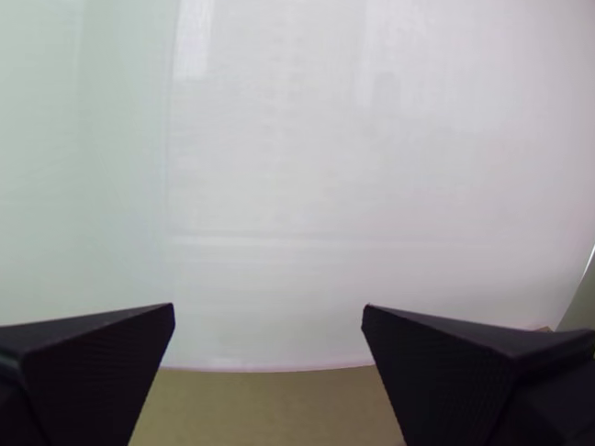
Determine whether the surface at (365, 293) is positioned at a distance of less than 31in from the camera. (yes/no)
Yes
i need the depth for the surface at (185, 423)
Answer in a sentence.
Seen from the camera, the surface at (185, 423) lies at a depth of 38.5cm.
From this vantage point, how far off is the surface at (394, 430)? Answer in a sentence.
The surface at (394, 430) lies at roughly 42.1cm from the camera.
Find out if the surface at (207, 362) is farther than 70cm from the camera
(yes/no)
No
